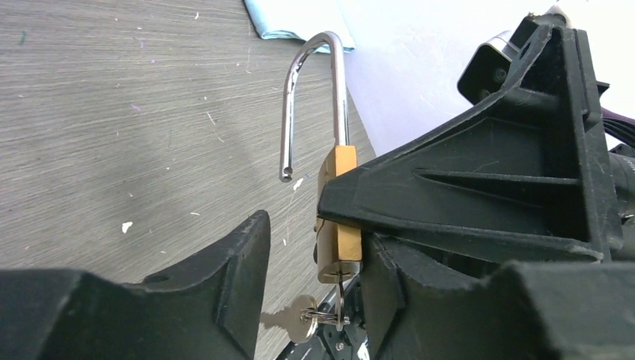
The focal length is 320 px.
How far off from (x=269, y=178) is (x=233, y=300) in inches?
13.12

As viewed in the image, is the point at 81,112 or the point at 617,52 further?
the point at 617,52

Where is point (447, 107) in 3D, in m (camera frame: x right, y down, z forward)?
(0.252, -0.144, 0.625)

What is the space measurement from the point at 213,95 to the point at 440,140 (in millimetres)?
321

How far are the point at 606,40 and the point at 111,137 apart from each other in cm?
67.3

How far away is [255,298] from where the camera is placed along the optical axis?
0.383 feet

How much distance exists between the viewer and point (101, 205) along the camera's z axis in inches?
10.01

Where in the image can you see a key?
(340, 296)

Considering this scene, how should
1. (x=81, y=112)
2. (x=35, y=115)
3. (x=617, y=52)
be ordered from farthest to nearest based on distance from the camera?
(x=617, y=52) → (x=81, y=112) → (x=35, y=115)

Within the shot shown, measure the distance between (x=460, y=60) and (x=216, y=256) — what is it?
0.63 meters

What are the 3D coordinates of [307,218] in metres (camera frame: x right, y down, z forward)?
(-0.014, 0.051, 0.451)

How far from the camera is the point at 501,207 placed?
10.7 cm

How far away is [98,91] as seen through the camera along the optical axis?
27.7 centimetres

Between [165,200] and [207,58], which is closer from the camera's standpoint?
[165,200]

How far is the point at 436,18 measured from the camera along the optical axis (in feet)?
1.95

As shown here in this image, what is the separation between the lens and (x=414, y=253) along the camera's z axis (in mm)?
93

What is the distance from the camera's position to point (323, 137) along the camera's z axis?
0.54m

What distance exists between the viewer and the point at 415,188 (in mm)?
110
